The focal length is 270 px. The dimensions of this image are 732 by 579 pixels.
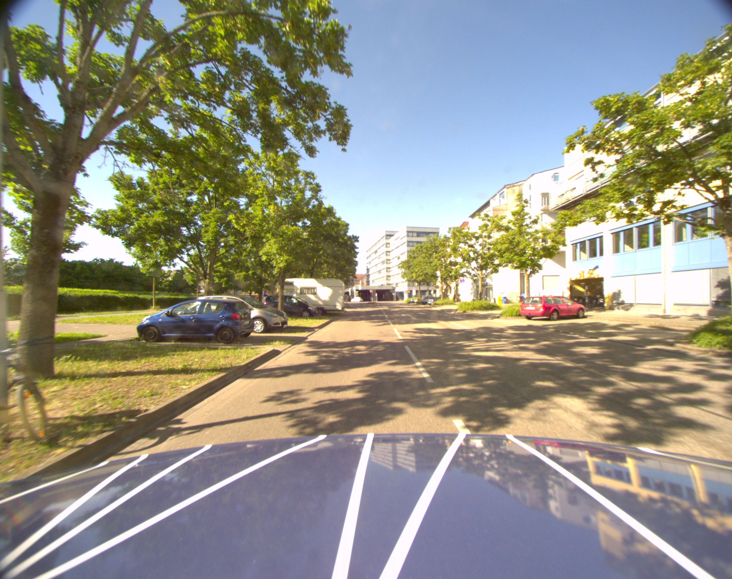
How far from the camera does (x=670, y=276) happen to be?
15780 mm

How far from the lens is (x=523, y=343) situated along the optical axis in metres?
9.39

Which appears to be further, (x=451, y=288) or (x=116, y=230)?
(x=451, y=288)

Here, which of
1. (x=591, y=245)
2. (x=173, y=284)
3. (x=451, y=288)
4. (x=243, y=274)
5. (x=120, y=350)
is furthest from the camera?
(x=173, y=284)

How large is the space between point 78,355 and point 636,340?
1688 centimetres

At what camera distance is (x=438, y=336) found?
429 inches

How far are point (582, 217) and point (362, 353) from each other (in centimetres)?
1208

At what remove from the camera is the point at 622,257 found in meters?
19.0

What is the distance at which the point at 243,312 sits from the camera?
966cm

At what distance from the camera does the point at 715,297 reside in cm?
1367

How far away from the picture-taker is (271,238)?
1550 cm

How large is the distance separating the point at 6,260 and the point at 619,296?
2521 inches

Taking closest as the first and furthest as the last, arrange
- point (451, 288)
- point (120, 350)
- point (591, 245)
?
point (120, 350), point (591, 245), point (451, 288)

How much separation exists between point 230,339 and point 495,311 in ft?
78.9

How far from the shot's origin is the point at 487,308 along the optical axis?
86.4 ft

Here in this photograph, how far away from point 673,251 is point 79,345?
92.2 ft

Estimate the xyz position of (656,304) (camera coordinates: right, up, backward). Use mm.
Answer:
(18242, -965, -16589)

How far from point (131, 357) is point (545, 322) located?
60.2 ft

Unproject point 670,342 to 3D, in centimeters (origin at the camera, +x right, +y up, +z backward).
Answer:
(1016, -176, -878)

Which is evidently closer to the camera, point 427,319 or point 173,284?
point 427,319

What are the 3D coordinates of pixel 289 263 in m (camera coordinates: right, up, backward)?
(-3.68, 1.22, -13.11)

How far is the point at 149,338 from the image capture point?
869cm

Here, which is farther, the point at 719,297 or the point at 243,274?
the point at 243,274
